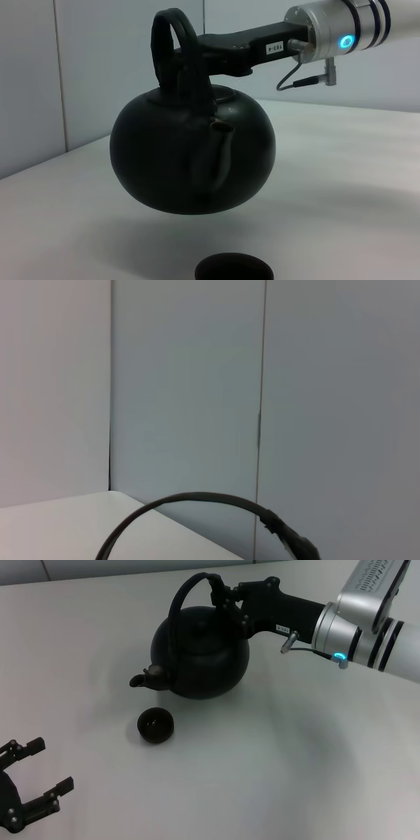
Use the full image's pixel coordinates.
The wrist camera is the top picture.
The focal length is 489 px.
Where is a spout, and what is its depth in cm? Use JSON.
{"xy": [216, 150], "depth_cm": 32.3}
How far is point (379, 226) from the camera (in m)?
0.439
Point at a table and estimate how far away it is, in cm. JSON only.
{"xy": [25, 230], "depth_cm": 46.4}
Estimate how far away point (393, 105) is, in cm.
84.7
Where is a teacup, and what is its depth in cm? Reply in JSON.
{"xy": [233, 276], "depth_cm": 34.3}
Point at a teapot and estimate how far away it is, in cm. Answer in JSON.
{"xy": [191, 154], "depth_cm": 32.7}
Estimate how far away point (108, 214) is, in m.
0.489
